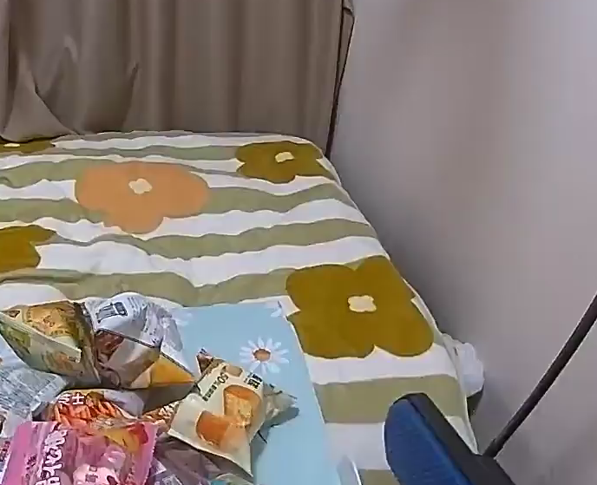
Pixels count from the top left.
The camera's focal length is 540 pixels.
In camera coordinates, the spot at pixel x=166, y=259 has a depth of 38.2 inches.
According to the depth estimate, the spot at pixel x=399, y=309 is 36.1 inches from the camera.
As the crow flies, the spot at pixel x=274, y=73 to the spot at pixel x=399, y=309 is 36.4 inches.
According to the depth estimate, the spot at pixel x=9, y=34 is 45.3 inches from the camera.
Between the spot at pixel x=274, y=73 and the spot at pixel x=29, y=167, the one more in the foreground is the spot at pixel x=29, y=167.
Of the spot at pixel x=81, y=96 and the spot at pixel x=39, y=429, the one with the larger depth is the spot at pixel x=81, y=96.
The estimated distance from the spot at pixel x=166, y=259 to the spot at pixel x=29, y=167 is 17.5 inches.
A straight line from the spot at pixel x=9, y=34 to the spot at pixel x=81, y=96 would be 11.0 inches long.
